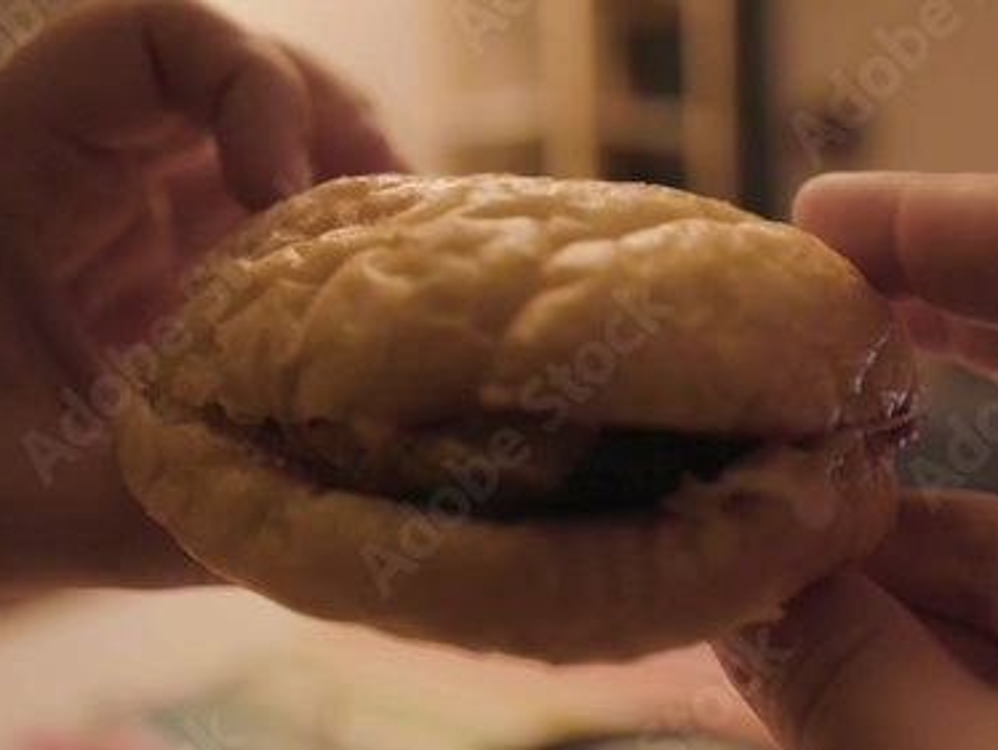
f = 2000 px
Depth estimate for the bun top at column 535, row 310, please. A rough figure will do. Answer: 11 inches.
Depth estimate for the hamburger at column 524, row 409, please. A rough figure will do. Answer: 11 inches.
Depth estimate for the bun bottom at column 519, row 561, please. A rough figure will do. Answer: 11 inches.
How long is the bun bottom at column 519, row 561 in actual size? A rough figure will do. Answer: 4 inches.
